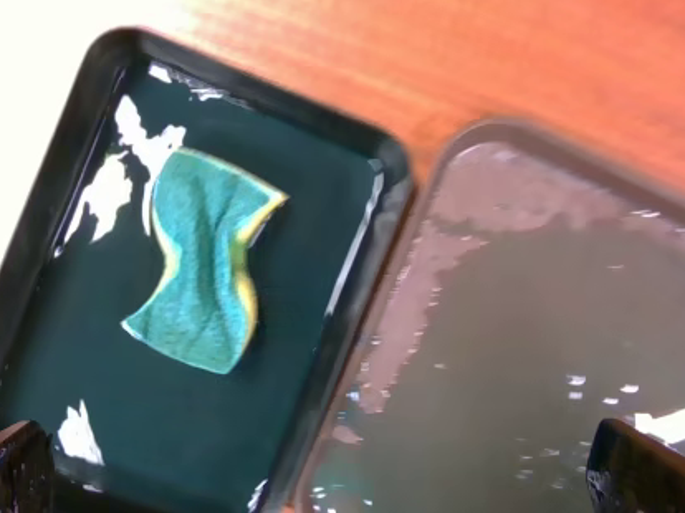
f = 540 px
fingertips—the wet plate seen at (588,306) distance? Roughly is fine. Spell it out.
Twelve inches

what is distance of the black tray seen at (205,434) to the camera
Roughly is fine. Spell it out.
Thirteen inches

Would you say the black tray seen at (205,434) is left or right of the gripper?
Left

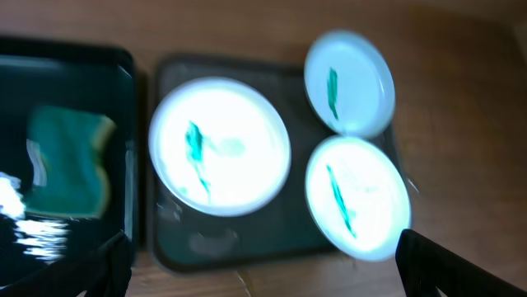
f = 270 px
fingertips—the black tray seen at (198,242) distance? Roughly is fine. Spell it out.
Ten inches

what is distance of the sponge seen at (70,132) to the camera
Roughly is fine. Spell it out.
Eleven inches

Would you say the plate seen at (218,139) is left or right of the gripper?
Left

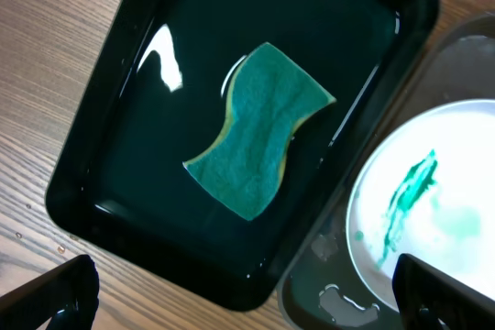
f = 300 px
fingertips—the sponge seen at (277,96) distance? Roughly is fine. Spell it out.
Six inches

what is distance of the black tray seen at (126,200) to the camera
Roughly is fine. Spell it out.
Ten inches

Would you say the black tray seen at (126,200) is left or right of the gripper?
Left

